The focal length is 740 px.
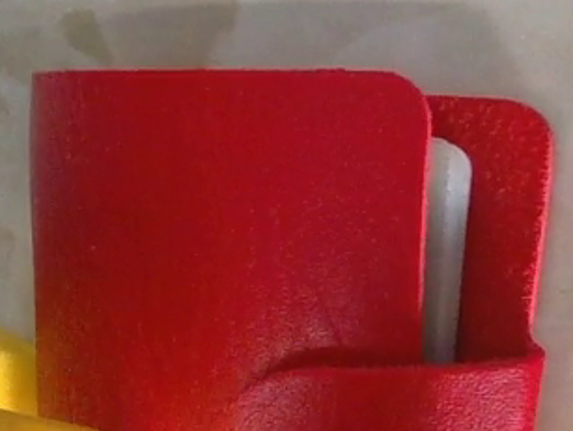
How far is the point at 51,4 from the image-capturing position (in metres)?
0.137

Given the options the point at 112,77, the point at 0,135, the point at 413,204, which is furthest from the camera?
the point at 0,135

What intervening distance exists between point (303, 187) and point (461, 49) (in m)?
0.027

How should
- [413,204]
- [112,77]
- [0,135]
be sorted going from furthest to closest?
1. [0,135]
2. [112,77]
3. [413,204]

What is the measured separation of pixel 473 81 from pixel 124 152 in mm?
48

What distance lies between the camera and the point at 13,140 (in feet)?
0.485

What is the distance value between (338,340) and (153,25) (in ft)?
0.210

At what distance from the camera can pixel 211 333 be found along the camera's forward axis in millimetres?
98

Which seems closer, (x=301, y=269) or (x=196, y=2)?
(x=301, y=269)

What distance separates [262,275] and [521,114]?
0.037m

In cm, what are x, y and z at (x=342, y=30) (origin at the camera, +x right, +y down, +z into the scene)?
(0.8, -2.6, 10.3)

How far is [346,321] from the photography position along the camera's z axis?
0.088 m

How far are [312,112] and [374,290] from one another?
0.88 inches

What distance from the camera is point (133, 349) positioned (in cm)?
10.5

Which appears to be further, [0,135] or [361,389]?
[0,135]

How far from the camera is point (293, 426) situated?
0.091 metres

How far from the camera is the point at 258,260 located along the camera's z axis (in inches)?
3.67

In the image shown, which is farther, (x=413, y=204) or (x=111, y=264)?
(x=111, y=264)

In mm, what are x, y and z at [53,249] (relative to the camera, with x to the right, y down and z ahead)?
(-35, 5, 113)

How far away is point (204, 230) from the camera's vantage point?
0.318 ft

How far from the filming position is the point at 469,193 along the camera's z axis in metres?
0.089

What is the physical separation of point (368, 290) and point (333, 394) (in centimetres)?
1.3

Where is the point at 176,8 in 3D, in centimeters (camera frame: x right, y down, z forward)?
(-1.7, -3.3, 12.0)
